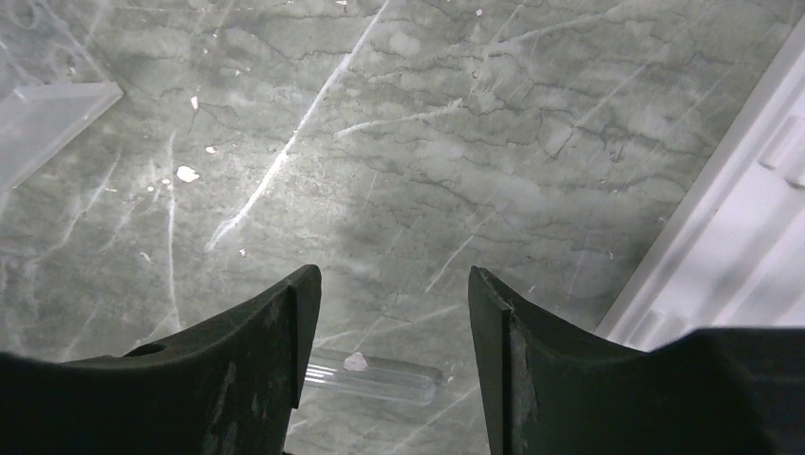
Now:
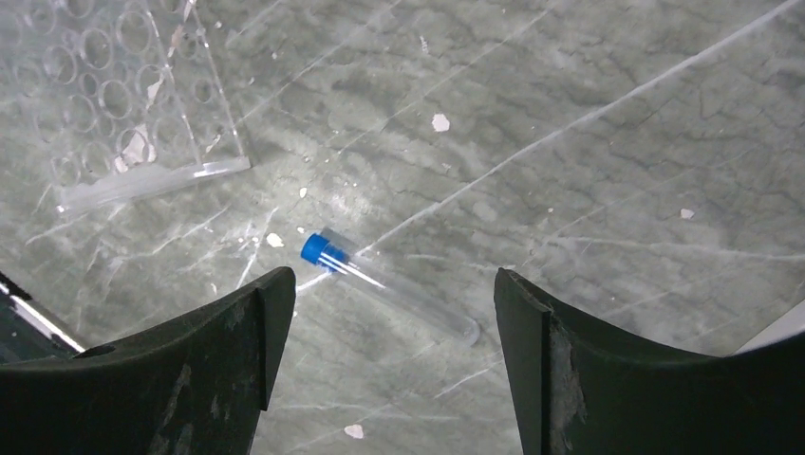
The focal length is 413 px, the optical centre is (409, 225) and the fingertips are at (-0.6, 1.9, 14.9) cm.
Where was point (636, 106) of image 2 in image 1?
out of view
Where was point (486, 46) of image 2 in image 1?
out of view
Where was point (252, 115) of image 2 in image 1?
[98, 26]
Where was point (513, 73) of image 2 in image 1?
out of view
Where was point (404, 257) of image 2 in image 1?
[335, 137]
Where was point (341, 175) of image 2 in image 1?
[228, 64]
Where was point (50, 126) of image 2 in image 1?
out of view
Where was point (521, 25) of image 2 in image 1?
out of view
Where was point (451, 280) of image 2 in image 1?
[396, 144]
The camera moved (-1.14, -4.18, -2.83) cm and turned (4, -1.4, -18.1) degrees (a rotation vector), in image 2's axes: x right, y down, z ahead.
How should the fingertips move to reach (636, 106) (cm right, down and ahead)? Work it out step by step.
In image 1: out of view, so can't triangulate
Depth by eye ≈ 14.6 cm
Right of the camera = (x - centre x) · depth / focal length = (636 - 409) · 14.6 / 413 = 8.0 cm
Down from the camera = (y - centre y) · depth / focal length = (106 - 225) · 14.6 / 413 = -4.2 cm
From the fingertips = (right, down, depth) - fingertips = (8.0, -4.2, 14.6) - (-0.6, 1.9, 14.9) = (8.6, -6.1, -0.3) cm
Would closing now pinch that exact spot? no
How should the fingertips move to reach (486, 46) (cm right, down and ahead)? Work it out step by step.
In image 1: out of view, so can't triangulate
Depth by eye ≈ 15.2 cm
Right of the camera = (x - centre x) · depth / focal length = (486 - 409) · 15.2 / 413 = 2.8 cm
Down from the camera = (y - centre y) · depth / focal length = (46 - 225) · 15.2 / 413 = -6.6 cm
From the fingertips = (right, down, depth) - fingertips = (2.8, -6.6, 15.2) - (-0.6, 1.9, 14.9) = (3.4, -8.5, 0.3) cm
Would closing now pinch that exact spot? no
